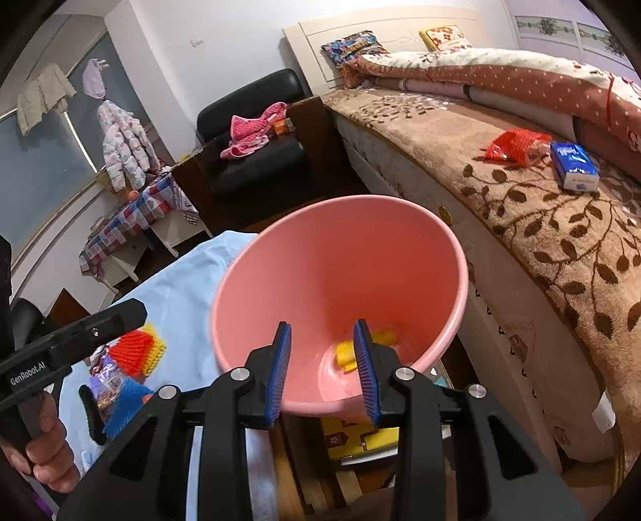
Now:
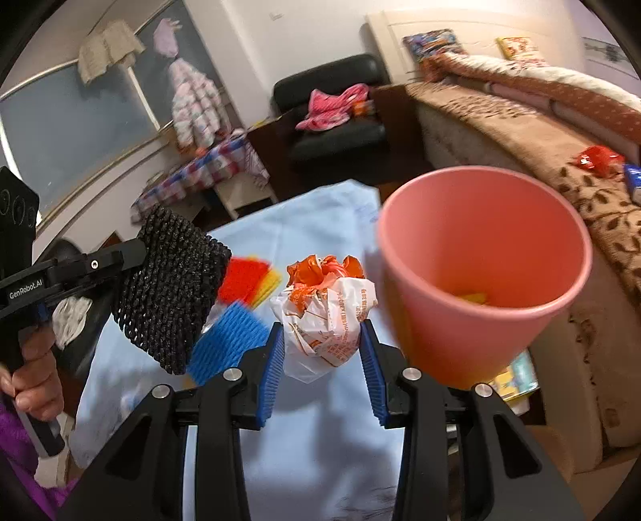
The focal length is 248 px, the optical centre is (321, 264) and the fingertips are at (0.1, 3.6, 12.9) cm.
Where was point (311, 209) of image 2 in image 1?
[190, 269]
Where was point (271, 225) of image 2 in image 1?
[163, 288]
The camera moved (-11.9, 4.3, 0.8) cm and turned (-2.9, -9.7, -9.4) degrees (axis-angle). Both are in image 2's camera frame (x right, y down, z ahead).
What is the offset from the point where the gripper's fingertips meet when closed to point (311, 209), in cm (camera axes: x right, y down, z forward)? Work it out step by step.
Match in image 1: (190, 269)
Lens distortion: too large to triangulate
Estimated depth ≈ 35.5 cm
Right of the camera = (x − centre x) × depth ÷ focal length = (311 − 321) × 35.5 ÷ 248 = -1.4 cm
Down from the camera = (y − centre y) × depth ÷ focal length = (209 − 264) × 35.5 ÷ 248 = -7.9 cm
Offset = (right, down, depth) − fingertips = (-1.4, -7.9, 35.5) − (0.1, 3.6, 12.9) = (-1.5, -11.5, 22.6) cm
Between the fingers? no
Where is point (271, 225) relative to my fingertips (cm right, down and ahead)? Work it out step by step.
Match in image 1: (163, 288)
Lens distortion: too large to triangulate
Estimated depth ≈ 36.7 cm
Right of the camera ≈ -7.6 cm
Down from the camera ≈ -5.9 cm
Offset = (right, down, depth) − fingertips = (-7.6, -5.9, 36.7) − (0.1, 3.6, 12.9) = (-7.7, -9.5, 23.8) cm
Between the fingers? no
